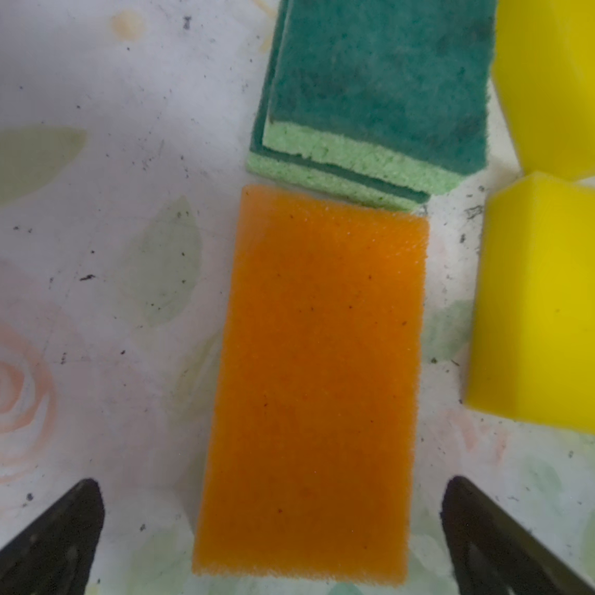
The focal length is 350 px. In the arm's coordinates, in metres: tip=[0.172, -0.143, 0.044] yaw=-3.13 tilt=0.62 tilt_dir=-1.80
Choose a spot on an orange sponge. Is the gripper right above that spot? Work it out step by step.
Orange sponge: pixel (317, 389)
Spot straight below the gripper: (263, 481)
Offset right in the image ≈ 0.018 m
Offset up in the image ≈ 0.026 m
Image right, in the arm's axes = (cos(yaw), sin(yaw)) = (cos(-3.13), sin(-3.13)) = (-1.000, -0.012)
Image up, in the arm's axes = (-sin(yaw), cos(yaw)) = (0.012, -1.000)
Move = offset right × image right + offset up × image up = 0.018 × (-1.000, -0.012) + 0.026 × (0.012, -1.000) = (-0.018, -0.026) m
New position = tip + move = (0.172, -0.143) + (-0.018, -0.026) = (0.154, -0.169) m
Length of the move = √((-0.018)² + (-0.026)²) = 0.032 m
Lined up (within 0.02 m)? 0.032 ≥ 0.02, so no
